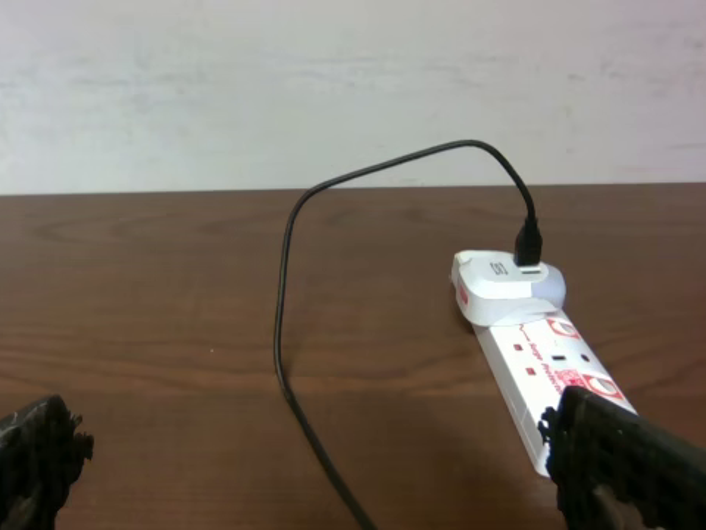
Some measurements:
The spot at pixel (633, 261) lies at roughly 46 centimeters from the camera.
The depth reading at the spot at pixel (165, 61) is 52 centimeters.
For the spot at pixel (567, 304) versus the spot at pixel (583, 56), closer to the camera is the spot at pixel (567, 304).
